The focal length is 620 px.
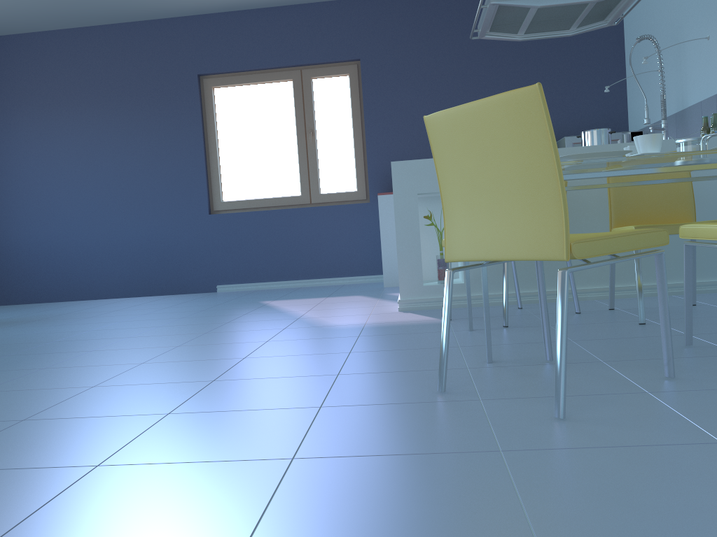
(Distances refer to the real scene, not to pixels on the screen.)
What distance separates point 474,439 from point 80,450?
0.83 meters

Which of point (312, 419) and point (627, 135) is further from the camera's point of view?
point (627, 135)

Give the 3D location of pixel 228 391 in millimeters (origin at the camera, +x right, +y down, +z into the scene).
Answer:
(-367, 350, 1756)

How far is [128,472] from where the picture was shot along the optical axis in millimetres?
1167

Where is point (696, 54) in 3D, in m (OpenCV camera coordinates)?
(2.17, -1.37, 3.98)

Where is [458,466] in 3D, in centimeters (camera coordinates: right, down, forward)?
(17, 35, 108)

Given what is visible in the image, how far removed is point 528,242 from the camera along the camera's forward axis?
1.36 meters

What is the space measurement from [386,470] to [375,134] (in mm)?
4651

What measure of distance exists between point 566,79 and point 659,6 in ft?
3.09

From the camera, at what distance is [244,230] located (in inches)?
222

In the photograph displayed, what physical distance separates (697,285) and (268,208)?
3.62 meters

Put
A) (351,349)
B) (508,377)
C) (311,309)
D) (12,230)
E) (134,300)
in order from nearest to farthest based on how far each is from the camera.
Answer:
(508,377), (351,349), (311,309), (134,300), (12,230)

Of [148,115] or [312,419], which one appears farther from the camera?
[148,115]

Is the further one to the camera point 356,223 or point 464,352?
point 356,223

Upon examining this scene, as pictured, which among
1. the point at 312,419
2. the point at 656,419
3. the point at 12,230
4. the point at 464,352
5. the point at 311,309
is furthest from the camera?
the point at 12,230

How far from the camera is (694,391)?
56.7 inches

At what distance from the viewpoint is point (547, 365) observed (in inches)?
71.3

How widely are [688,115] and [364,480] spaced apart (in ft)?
13.1

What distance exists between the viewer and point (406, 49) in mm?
5413

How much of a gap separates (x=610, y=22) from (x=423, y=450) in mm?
3389

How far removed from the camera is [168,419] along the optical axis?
4.95 ft

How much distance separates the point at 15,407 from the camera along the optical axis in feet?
5.74

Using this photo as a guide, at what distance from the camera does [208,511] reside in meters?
0.97
